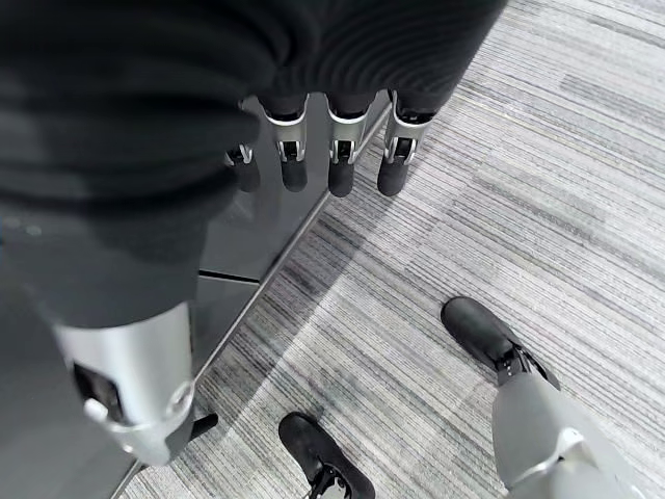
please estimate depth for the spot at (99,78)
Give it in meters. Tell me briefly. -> The spot at (99,78) is at a depth of 0.046m.
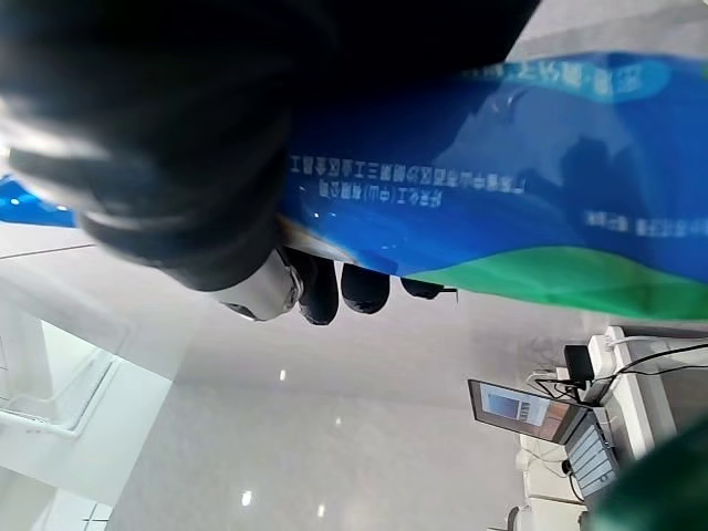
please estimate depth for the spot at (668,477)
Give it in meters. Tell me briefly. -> The spot at (668,477) is at a depth of 0.151m.
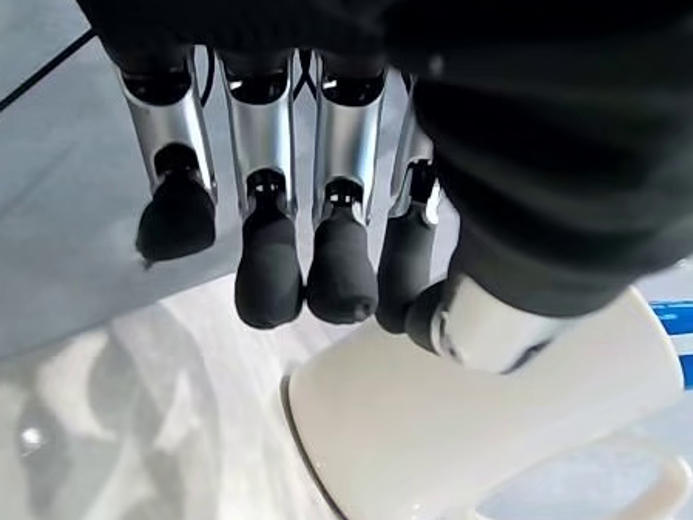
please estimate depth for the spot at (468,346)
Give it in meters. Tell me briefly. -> The spot at (468,346) is at a depth of 0.108m.
